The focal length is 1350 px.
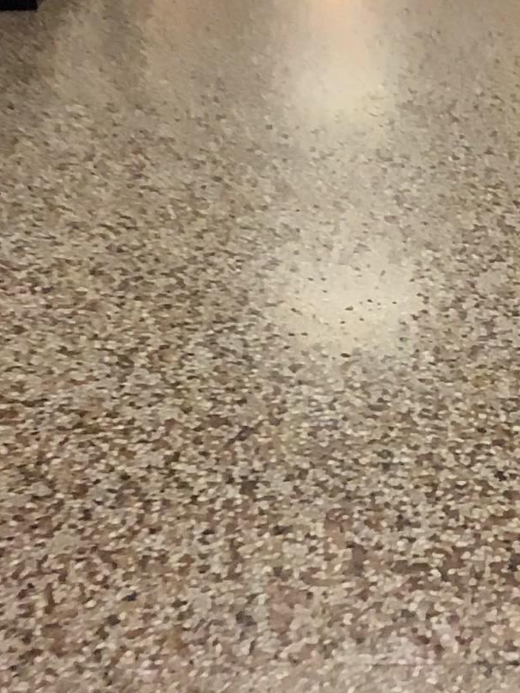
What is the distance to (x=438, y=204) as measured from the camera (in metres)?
3.31

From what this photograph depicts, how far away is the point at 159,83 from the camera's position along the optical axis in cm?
414

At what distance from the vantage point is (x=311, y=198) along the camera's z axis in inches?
133

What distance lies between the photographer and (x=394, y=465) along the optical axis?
7.77 ft

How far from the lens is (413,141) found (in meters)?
3.67

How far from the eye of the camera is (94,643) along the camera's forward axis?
6.56 feet

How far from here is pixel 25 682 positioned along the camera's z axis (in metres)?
1.93

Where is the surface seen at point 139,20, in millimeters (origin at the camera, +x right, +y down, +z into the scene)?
(-427, -1150, 4705)

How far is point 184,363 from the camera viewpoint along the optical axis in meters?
2.69

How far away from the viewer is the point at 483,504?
7.43 ft

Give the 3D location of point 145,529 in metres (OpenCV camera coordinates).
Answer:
(-0.18, 0.29, 2.23)

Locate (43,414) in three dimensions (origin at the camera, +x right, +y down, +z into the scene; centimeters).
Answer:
(-40, 12, 253)
